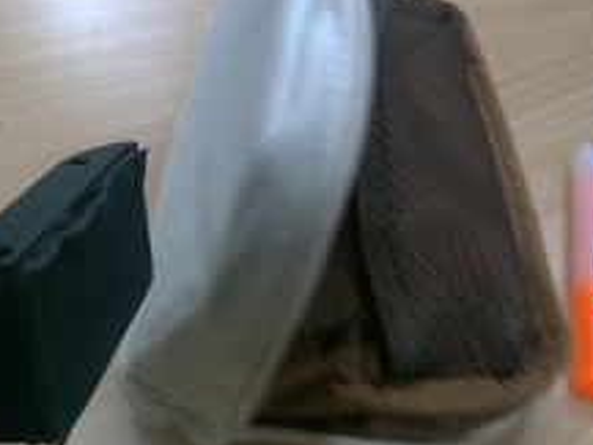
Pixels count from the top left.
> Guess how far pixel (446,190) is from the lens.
~7.5 in
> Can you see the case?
Yep
